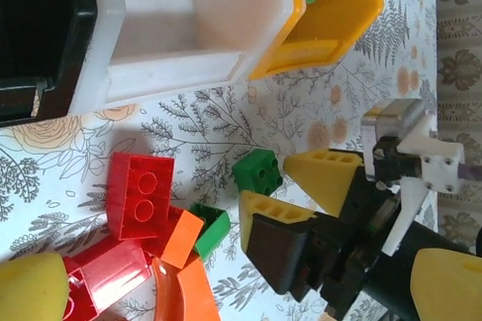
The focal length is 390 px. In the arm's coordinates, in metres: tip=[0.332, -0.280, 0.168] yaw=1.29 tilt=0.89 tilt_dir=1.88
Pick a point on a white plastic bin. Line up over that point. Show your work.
White plastic bin: pixel (212, 5)
Where the gripper would land: (30, 194)
Offset right in the picture: about 0.107 m
Offset up in the picture: about 0.115 m
Picture right, in the arm's axes = (cos(yaw), sin(yaw)) = (cos(1.29), sin(1.29)) = (0.277, 0.961)
Picture up, in the arm's axes = (-sin(yaw), cos(yaw)) = (-0.961, 0.277)
Move = offset right * picture right + offset up * picture up = 0.107 * (0.277, 0.961) + 0.115 * (-0.961, 0.277) = (-0.081, 0.135) m
Target = tip + move = (0.332, -0.280) + (-0.081, 0.135) = (0.251, -0.145) m
Length of the move = sqrt((-0.081)^2 + 0.135^2) = 0.157 m
Lined up already (within 0.02 m)? 0.157 >= 0.02, so no
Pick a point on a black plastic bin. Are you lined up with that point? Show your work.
Black plastic bin: pixel (1, 35)
Where the gripper would land: (30, 194)
Offset right in the picture: about -0.014 m
Offset up in the picture: about 0.081 m
Picture right, in the arm's axes = (cos(yaw), sin(yaw)) = (cos(1.29), sin(1.29)) = (0.277, 0.961)
Picture up, in the arm's axes = (-sin(yaw), cos(yaw)) = (-0.961, 0.277)
Move = offset right * picture right + offset up * picture up = -0.014 * (0.277, 0.961) + 0.081 * (-0.961, 0.277) = (-0.082, 0.009) m
Target = tip + move = (0.332, -0.280) + (-0.082, 0.009) = (0.250, -0.271) m
Length of the move = sqrt((-0.082)^2 + 0.009^2) = 0.082 m
Lined up (within 0.02 m)? 0.082 >= 0.02, so no
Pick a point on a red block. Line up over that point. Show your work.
Red block: pixel (140, 180)
Where the gripper would land: (30, 194)
Offset right in the picture: about 0.053 m
Offset up in the picture: about 0.004 m
Picture right, in the arm's axes = (cos(yaw), sin(yaw)) = (cos(1.29), sin(1.29)) = (0.277, 0.961)
Picture up, in the arm's axes = (-sin(yaw), cos(yaw)) = (-0.961, 0.277)
Move = offset right * picture right + offset up * picture up = 0.053 * (0.277, 0.961) + 0.004 * (-0.961, 0.277) = (0.011, 0.052) m
Target = tip + move = (0.332, -0.280) + (0.011, 0.052) = (0.343, -0.228) m
Length of the move = sqrt(0.011^2 + 0.052^2) = 0.053 m
Lined up already (within 0.02 m)? 0.053 >= 0.02, so no
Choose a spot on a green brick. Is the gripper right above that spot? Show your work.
Green brick: pixel (255, 171)
Where the gripper would land: (30, 194)
Offset right in the picture: about 0.155 m
Offset up in the picture: about -0.001 m
Picture right, in the arm's axes = (cos(yaw), sin(yaw)) = (cos(1.29), sin(1.29)) = (0.277, 0.961)
Picture up, in the arm's axes = (-sin(yaw), cos(yaw)) = (-0.961, 0.277)
Move = offset right * picture right + offset up * picture up = 0.155 * (0.277, 0.961) + (-0.001) * (-0.961, 0.277) = (0.044, 0.149) m
Target = tip + move = (0.332, -0.280) + (0.044, 0.149) = (0.376, -0.131) m
Length of the move = sqrt(0.044^2 + 0.149^2) = 0.155 m
Lined up (within 0.02 m)? 0.155 >= 0.02, so no
